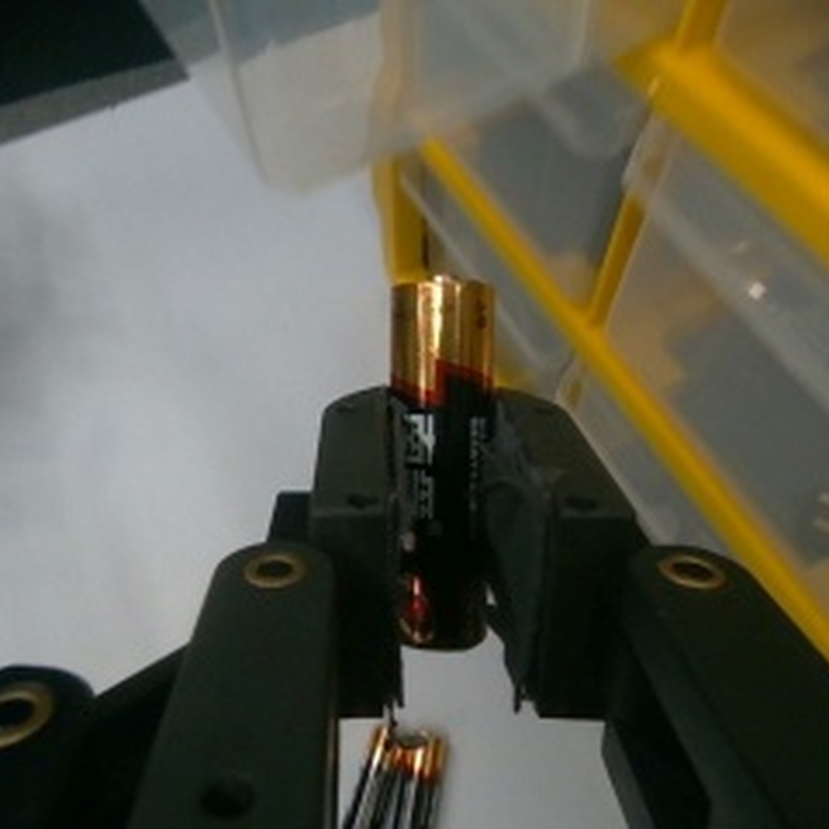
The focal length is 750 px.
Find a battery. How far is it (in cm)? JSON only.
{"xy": [443, 302], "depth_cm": 8.5}
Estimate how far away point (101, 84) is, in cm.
135.9
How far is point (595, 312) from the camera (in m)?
0.230
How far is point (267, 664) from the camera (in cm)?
5.5
